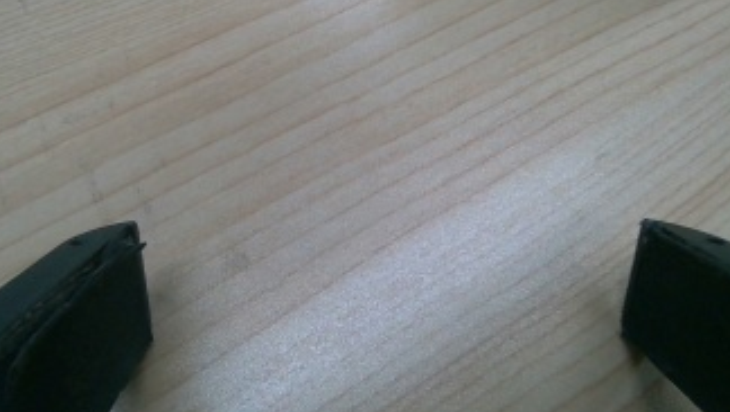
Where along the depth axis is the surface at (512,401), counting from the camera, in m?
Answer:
~0.091 metres
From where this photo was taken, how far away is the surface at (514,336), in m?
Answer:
~0.097 metres
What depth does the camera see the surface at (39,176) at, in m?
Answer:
~0.108 metres
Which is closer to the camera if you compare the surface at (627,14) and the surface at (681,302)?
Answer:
the surface at (681,302)
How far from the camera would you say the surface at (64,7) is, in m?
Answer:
~0.132 metres
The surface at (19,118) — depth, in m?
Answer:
~0.115 metres
